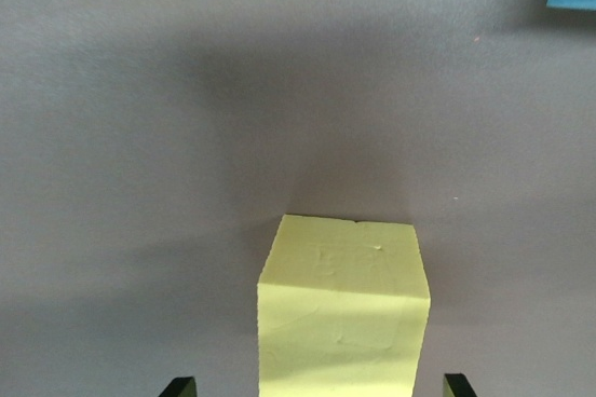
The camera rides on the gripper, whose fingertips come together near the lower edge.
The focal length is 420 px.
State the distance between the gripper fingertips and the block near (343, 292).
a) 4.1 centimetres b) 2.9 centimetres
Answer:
a
